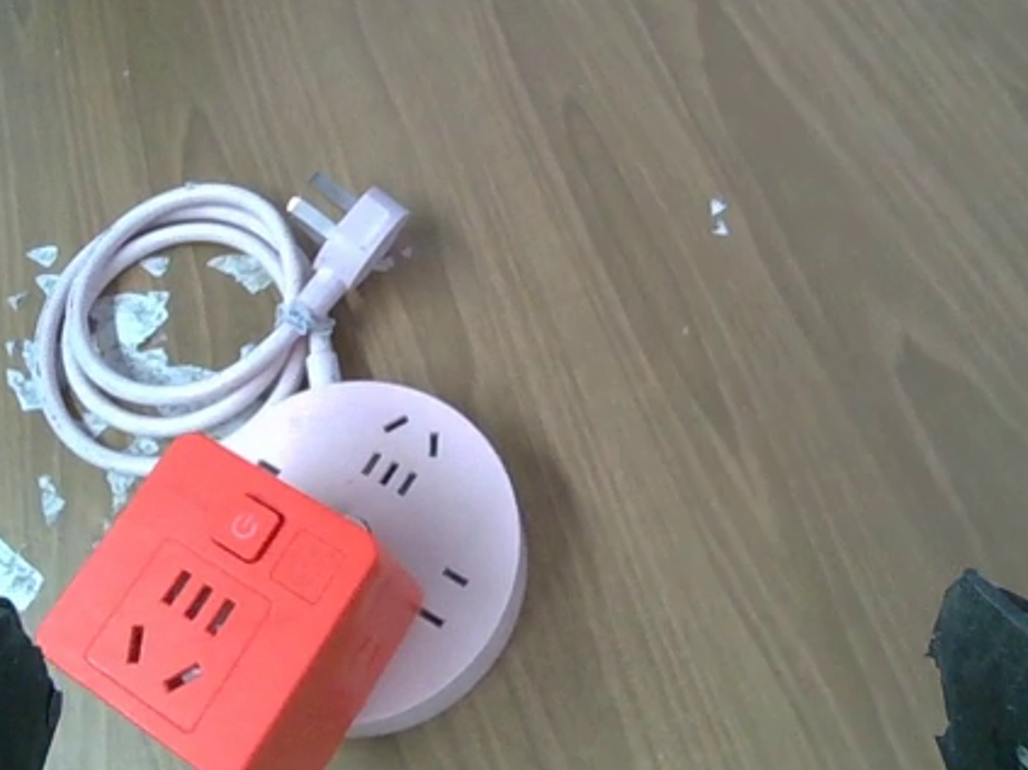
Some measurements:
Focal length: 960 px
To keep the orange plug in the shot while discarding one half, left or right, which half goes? right
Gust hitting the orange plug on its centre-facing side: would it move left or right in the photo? left
